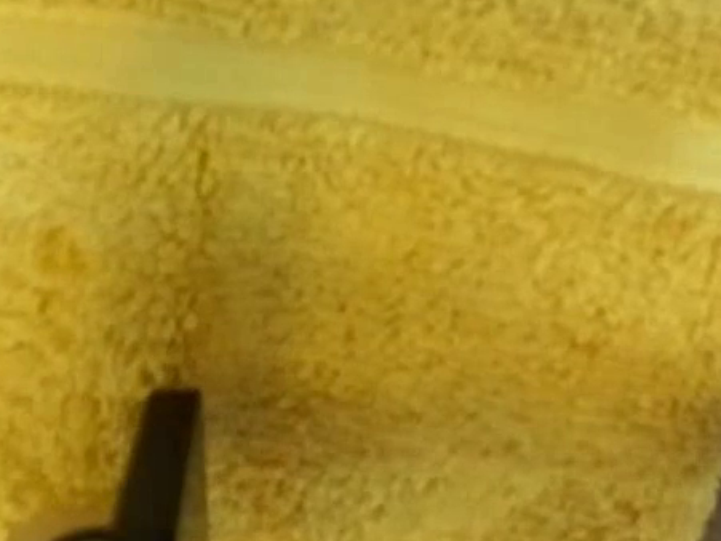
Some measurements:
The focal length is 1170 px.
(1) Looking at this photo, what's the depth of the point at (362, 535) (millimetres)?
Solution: Roughly 163mm.
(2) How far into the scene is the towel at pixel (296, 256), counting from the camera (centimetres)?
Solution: Roughly 15.3cm.
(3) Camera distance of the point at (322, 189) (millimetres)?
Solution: Roughly 151mm.
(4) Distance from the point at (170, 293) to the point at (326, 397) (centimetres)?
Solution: Roughly 2.5cm.
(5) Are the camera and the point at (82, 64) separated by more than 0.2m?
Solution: Nope.
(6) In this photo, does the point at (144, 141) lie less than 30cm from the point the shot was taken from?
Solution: Yep.
